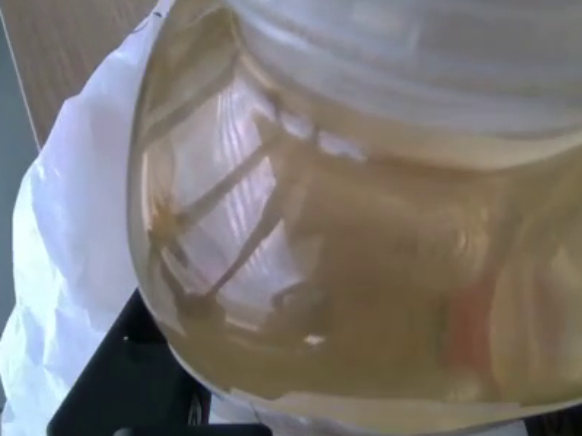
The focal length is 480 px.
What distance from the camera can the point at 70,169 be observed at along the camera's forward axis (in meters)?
0.137

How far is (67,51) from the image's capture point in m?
0.289

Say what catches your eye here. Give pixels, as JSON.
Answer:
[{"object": "bottle", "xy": [426, 251]}]

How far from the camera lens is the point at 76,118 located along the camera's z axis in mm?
144

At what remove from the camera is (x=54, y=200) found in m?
0.138

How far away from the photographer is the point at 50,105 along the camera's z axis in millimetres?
266

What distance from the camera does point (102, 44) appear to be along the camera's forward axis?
0.292 metres

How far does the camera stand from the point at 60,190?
13.7cm
